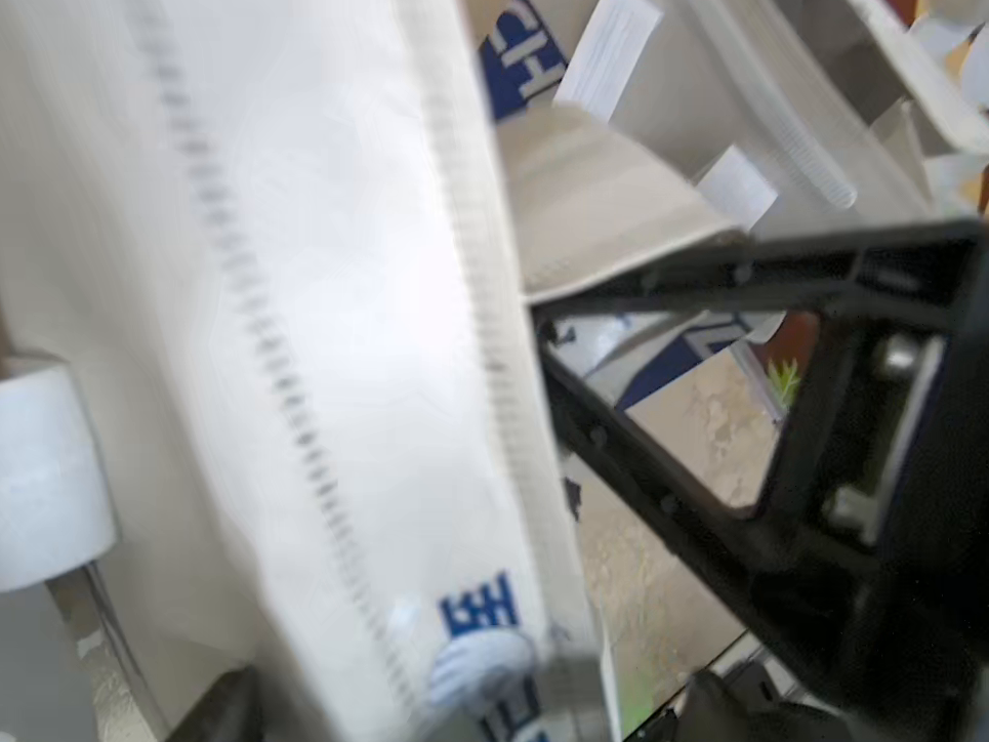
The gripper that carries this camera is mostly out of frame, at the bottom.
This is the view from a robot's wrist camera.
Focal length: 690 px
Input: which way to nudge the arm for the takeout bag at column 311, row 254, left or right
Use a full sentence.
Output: To grasp the takeout bag at column 311, row 254, the jaws have to slide left.
